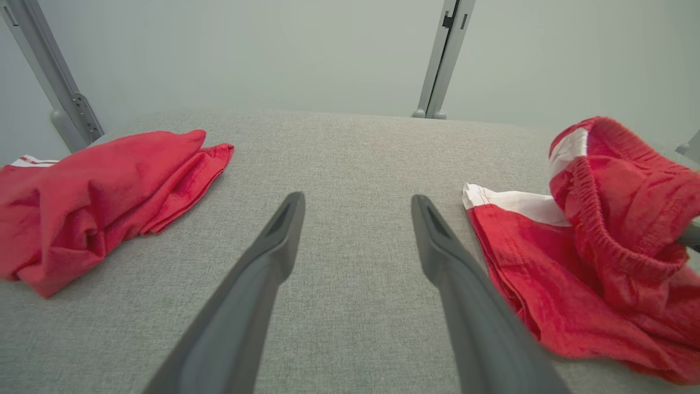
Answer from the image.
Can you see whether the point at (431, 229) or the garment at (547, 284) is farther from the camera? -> The garment at (547, 284).
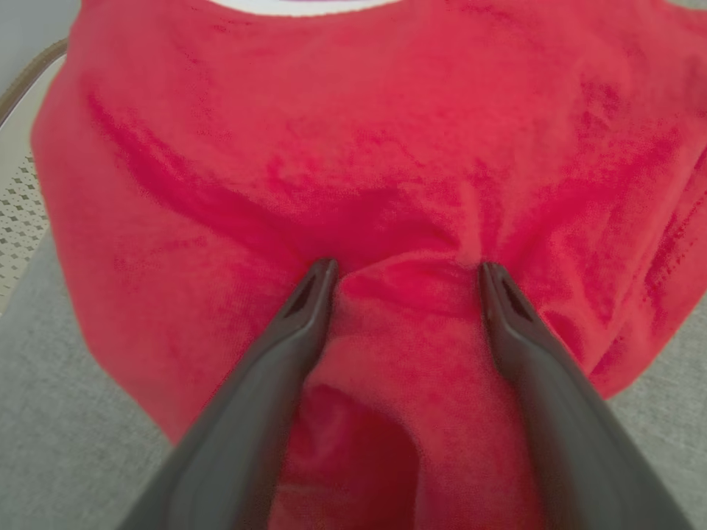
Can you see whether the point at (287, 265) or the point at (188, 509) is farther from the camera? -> The point at (287, 265).
